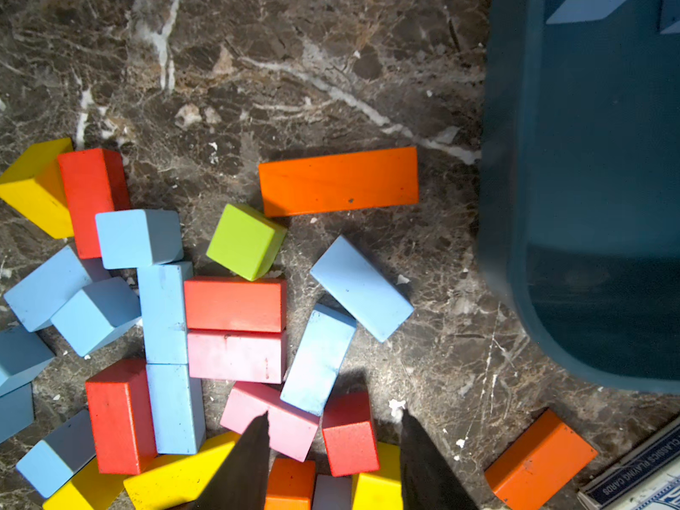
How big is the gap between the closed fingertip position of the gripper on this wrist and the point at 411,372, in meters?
0.11

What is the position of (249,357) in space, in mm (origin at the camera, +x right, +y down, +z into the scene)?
(-57, 60, 177)

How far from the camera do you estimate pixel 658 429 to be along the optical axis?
18.3 cm

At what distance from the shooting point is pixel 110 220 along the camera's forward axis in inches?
6.07

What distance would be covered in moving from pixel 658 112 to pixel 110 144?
1.037 ft

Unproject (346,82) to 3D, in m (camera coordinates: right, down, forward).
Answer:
(0.004, -0.093, 0.169)

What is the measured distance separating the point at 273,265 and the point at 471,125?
0.14 metres

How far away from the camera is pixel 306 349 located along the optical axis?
0.573ft

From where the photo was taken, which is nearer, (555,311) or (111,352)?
(555,311)

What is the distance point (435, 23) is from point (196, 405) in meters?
0.26

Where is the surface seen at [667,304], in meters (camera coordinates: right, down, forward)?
(0.183, 0.026, 0.164)

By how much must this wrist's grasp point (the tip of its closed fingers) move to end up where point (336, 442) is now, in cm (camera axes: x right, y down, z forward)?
(0.0, 5.0, 7.1)

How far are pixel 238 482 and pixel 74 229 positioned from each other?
18.8cm

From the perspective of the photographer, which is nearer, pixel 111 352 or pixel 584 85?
pixel 584 85

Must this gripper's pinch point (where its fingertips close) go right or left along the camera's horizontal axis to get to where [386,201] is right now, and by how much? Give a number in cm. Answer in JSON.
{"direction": "right", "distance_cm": 2.8}

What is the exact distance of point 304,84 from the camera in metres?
0.17

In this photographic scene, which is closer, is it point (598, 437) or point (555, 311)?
point (555, 311)

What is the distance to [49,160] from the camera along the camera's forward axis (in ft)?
0.54

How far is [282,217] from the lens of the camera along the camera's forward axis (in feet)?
0.59

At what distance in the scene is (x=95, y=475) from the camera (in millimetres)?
189

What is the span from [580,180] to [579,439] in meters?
0.14

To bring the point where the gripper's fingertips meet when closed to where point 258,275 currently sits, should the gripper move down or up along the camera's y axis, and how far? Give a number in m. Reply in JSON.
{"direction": "up", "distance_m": 0.042}

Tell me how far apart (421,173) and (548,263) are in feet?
0.29

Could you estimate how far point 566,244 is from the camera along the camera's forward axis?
0.17 meters

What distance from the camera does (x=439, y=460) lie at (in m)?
0.07
